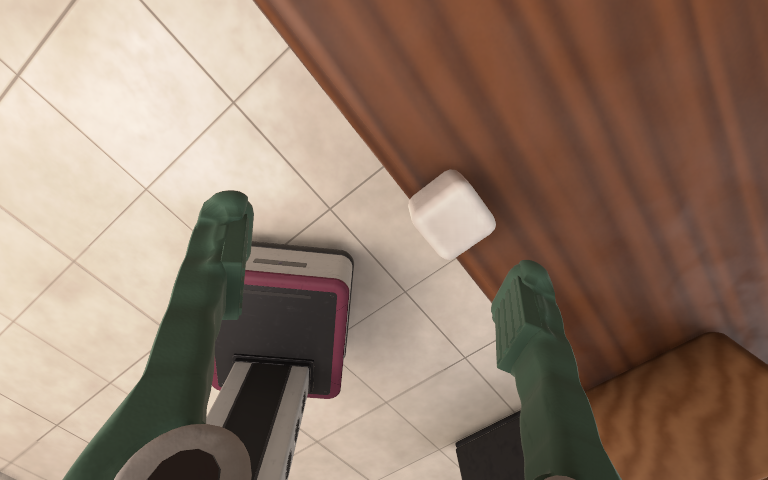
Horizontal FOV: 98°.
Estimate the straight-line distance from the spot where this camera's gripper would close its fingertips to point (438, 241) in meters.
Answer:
0.04

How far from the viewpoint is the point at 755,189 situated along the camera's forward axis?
0.616ft

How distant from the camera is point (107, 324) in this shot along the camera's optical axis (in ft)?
3.86

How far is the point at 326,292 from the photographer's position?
2.782 ft

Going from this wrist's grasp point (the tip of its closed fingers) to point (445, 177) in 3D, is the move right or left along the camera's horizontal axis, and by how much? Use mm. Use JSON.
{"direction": "right", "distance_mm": 31}

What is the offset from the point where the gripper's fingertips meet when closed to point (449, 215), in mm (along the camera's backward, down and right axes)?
(-21, -18, 31)

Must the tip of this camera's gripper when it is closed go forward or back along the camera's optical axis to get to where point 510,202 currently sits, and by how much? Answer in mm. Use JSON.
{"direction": "forward", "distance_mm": 53}

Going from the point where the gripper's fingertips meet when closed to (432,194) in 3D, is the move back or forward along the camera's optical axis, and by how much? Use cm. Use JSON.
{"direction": "forward", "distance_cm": 2.6}

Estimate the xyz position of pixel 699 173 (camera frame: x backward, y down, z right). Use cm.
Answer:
(-18.3, -3.7, 17.3)

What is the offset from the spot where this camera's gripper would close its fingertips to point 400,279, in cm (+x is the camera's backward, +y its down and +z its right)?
(-98.1, 12.5, 5.6)

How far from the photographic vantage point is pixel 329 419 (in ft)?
4.57

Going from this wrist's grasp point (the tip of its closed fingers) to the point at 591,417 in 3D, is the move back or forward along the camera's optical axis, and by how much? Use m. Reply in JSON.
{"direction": "back", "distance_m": 0.056}

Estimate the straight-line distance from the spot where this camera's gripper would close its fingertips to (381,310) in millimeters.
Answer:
1059

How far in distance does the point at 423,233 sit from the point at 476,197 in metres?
0.03

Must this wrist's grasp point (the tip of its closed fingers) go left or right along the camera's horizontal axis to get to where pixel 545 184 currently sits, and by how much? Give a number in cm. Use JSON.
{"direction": "right", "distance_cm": 9.0}

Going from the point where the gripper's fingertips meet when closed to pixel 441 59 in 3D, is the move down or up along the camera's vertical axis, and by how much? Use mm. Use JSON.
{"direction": "up", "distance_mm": 93}

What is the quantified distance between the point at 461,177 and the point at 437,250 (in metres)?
0.04

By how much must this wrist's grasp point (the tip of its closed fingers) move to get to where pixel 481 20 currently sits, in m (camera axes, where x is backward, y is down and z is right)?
(-0.017, -0.107, 0.045)

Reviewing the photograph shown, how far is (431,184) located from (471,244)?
0.123 ft

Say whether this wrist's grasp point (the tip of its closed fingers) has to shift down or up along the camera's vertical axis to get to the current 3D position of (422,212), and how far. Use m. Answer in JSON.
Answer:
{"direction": "up", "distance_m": 0.020}
